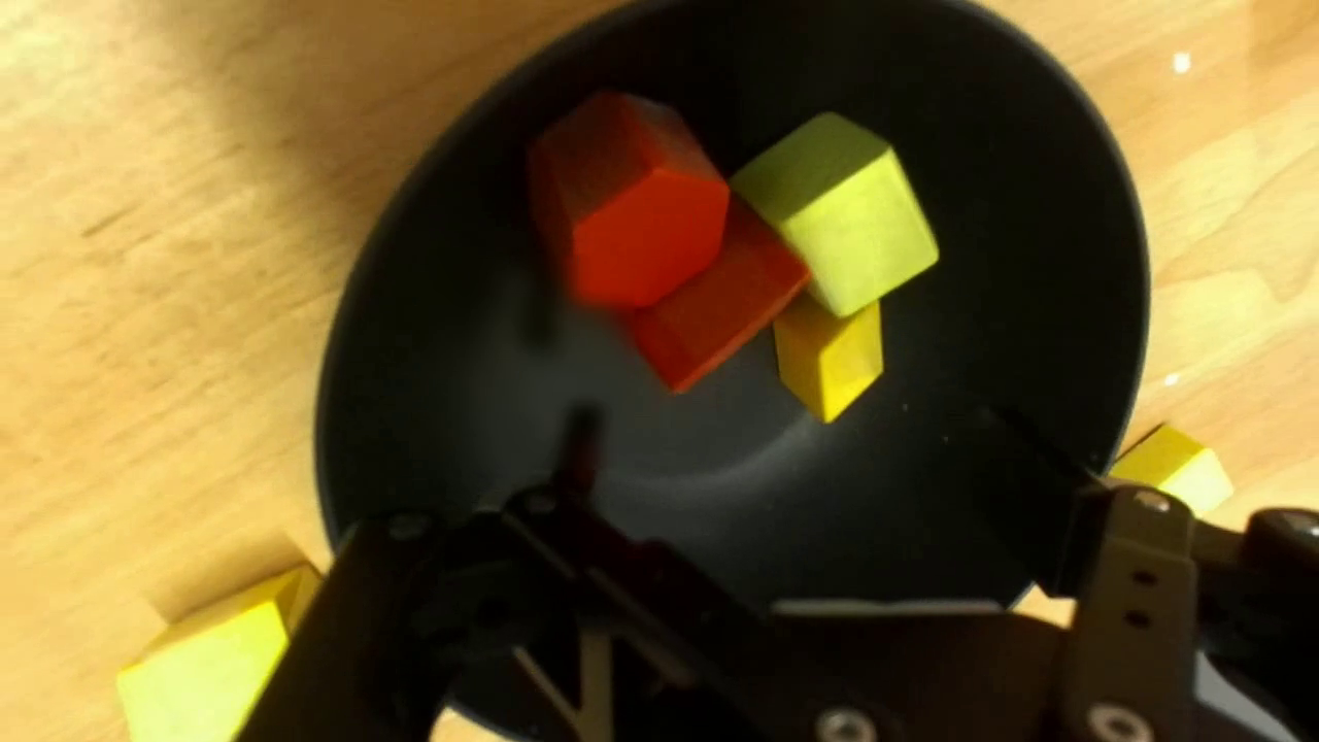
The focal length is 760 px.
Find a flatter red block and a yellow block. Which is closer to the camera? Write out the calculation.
Flatter red block: pixel (720, 299), depth ~ 16.4 cm
Yellow block: pixel (838, 362), depth ~ 18.9 cm
Depths: 16.4 < 18.9
Closer: flatter red block
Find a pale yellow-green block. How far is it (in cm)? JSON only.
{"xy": [859, 232], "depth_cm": 16.3}
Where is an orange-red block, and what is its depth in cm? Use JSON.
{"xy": [649, 232], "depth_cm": 14.8}
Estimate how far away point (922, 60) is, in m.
0.148
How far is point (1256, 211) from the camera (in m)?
0.241
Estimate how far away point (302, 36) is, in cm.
15.7
